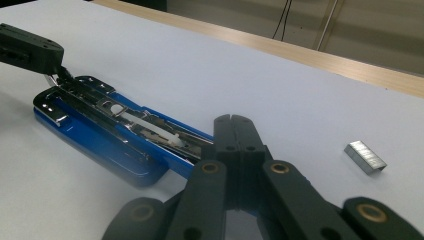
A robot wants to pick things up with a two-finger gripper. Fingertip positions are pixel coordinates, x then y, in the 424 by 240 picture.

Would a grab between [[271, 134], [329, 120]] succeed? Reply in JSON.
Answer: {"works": false, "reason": "misses"}

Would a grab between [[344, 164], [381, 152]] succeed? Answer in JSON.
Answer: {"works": true}

